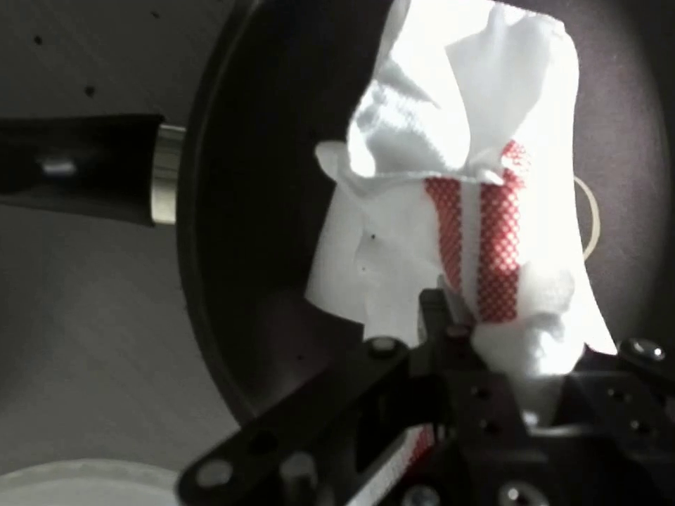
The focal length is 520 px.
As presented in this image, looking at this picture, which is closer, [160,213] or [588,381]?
[588,381]

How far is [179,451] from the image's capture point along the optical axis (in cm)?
28.6

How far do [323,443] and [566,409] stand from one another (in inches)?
2.01

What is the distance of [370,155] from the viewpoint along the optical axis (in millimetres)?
150

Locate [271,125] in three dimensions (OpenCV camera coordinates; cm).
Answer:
(-2.8, -5.5, 22.4)

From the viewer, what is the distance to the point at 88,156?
19.1cm

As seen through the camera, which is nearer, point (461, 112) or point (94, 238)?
point (461, 112)

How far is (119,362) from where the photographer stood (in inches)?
10.75

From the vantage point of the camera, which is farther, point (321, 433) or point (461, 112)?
point (461, 112)

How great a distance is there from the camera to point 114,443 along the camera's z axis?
28.6cm

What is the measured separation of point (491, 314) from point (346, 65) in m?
0.148

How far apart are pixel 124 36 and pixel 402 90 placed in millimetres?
146

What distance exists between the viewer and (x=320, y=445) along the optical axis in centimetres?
9.1

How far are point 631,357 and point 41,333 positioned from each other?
0.870 ft

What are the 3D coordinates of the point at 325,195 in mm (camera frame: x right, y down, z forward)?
(-5, -27, 243)

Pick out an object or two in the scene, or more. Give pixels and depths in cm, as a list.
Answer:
- shiny metal collar [165, 175]: 19.8 cm

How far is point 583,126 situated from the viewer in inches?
9.32

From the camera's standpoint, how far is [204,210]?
199 mm
